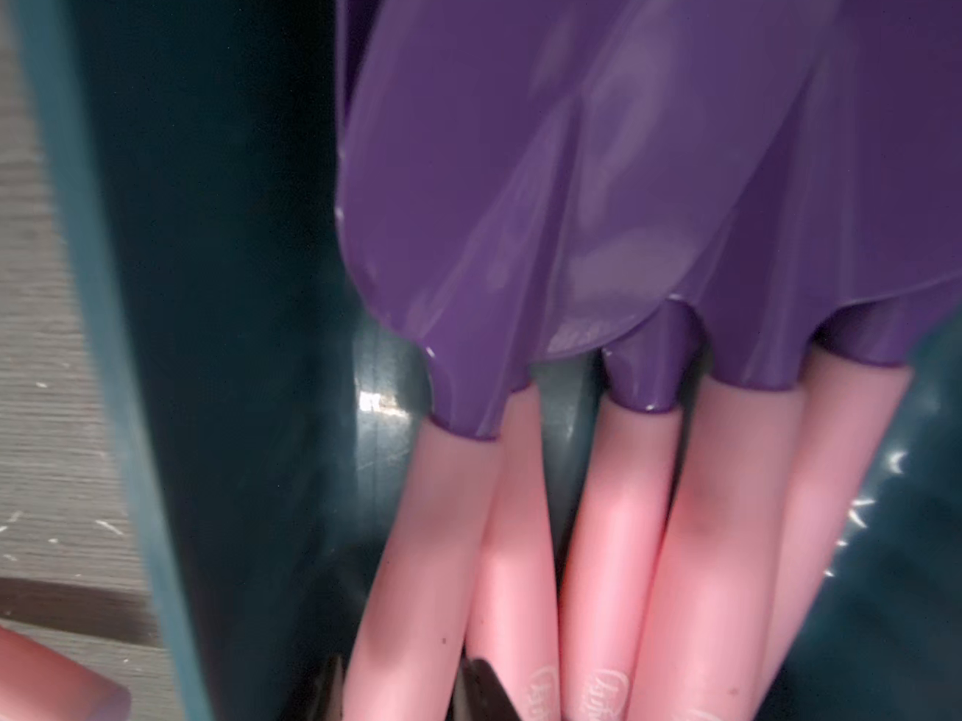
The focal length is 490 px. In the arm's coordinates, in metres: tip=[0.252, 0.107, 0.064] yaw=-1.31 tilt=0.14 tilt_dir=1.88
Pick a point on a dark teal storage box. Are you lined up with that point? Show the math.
Dark teal storage box: at (951, 716)
Spot straight below the gripper: (410, 682)
Offset right in the image ≈ 0.114 m
Offset up in the image ≈ -0.016 m
Image right, in the arm's axes = (cos(yaw), sin(yaw)) = (cos(-1.31), sin(-1.31)) = (0.258, -0.966)
Image up, in the arm's axes = (-sin(yaw), cos(yaw)) = (0.966, 0.258)
Move = offset right · image right + offset up · image up = 0.114 · (0.258, -0.966) + (-0.016) · (0.966, 0.258) = (0.014, -0.114) m
New position = tip + move = (0.252, 0.107) + (0.014, -0.114) = (0.266, -0.007) m
Length of the move = √(0.014² + (-0.114)²) = 0.115 m
Lined up (within 0.02 m)? 0.115 ≥ 0.02, so no
